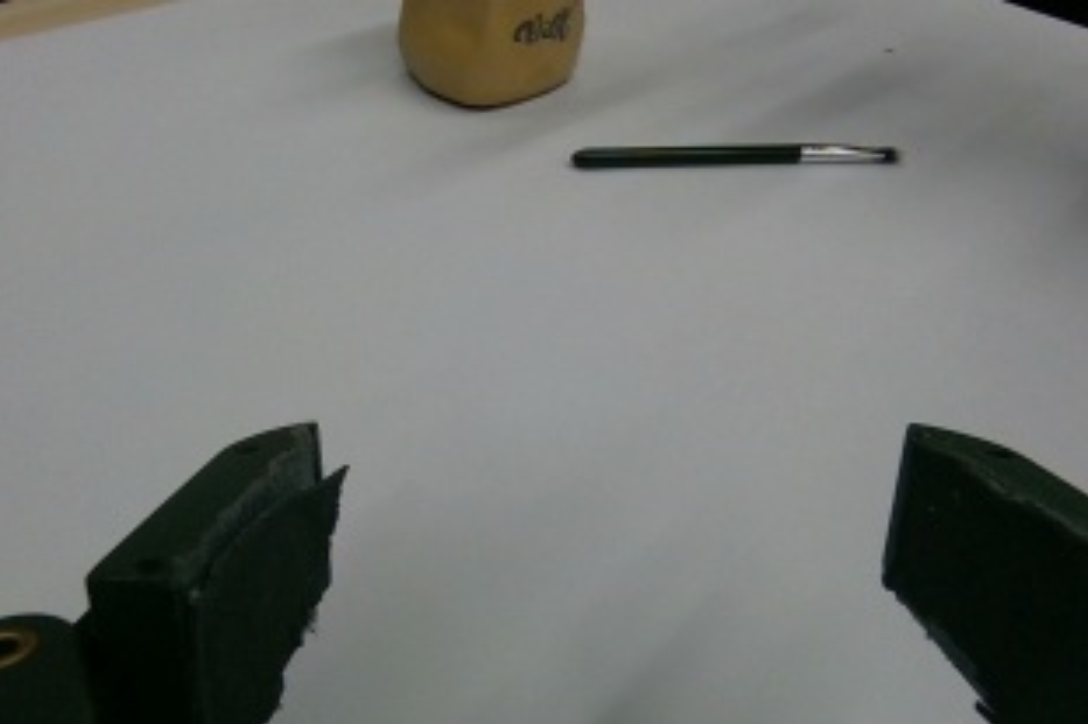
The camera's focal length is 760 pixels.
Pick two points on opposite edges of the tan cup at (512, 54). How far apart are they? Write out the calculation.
Actual size ~ 7.9 cm
Endpoints: (404, 54), (578, 54)
Apparent size = 578 - 404 = 174 px
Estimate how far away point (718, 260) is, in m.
0.28
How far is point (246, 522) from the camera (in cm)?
7.6
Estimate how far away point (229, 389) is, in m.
0.22
